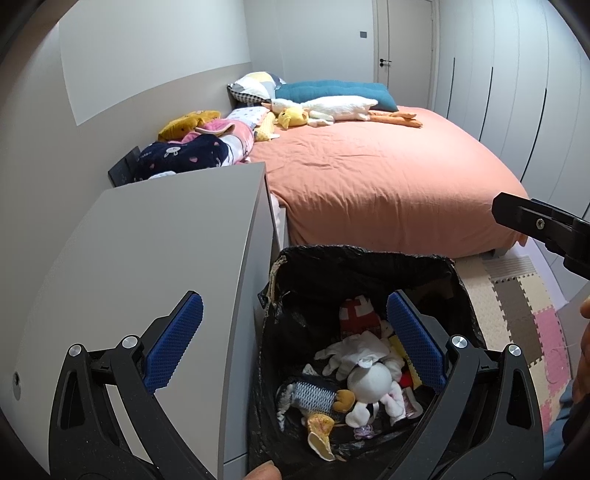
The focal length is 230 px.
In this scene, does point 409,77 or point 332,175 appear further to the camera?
point 409,77

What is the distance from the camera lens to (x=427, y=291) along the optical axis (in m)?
0.386

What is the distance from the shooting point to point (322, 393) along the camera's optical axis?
1.134ft

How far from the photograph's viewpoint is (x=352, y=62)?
2.201 m

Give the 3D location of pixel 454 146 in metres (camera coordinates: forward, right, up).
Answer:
(1.127, 1.017, 0.570)

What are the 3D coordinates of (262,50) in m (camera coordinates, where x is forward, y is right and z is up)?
(2.077, -0.421, 2.255)

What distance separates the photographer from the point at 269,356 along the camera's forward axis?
28.6cm

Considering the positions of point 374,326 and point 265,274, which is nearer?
point 265,274

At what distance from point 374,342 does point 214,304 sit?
0.329 metres

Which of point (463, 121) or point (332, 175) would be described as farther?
point (463, 121)

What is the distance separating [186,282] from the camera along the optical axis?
252 mm

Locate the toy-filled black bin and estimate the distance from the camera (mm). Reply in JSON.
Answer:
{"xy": [368, 266], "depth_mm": 364}

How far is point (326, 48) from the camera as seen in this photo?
2.085 meters

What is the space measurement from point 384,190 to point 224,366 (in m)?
0.867

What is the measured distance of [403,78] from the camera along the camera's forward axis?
229.1 centimetres

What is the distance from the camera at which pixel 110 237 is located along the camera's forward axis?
328mm

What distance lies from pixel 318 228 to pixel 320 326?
546 millimetres

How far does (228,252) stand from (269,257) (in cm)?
17.9
